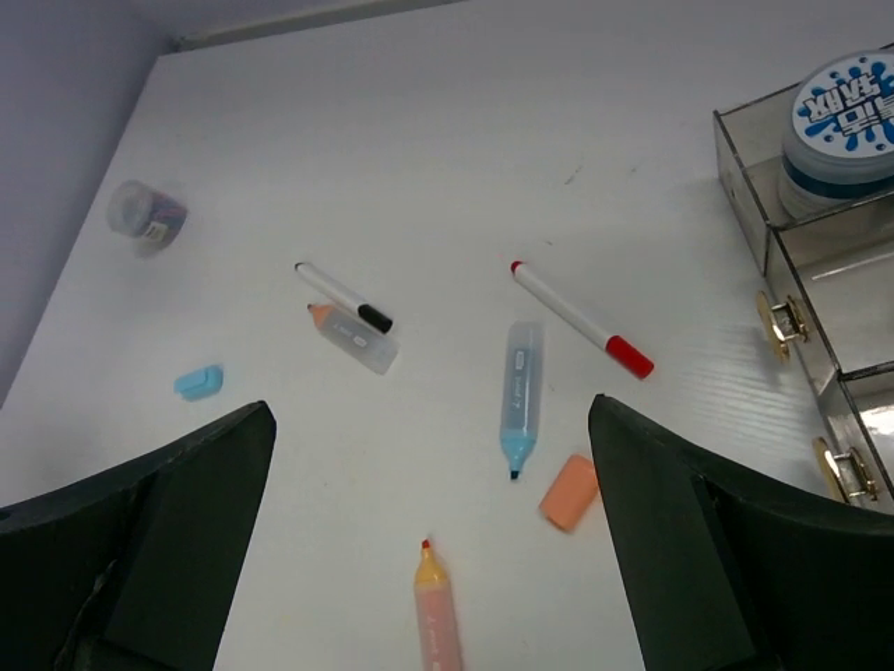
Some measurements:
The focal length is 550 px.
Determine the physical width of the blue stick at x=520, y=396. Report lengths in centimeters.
2.3 cm
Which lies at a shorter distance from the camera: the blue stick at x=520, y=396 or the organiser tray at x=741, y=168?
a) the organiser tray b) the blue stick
a
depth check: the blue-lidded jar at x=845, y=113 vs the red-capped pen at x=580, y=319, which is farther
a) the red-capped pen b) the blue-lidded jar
a
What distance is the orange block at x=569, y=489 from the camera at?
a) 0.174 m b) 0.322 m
b
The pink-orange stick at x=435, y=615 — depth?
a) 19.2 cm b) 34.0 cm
b
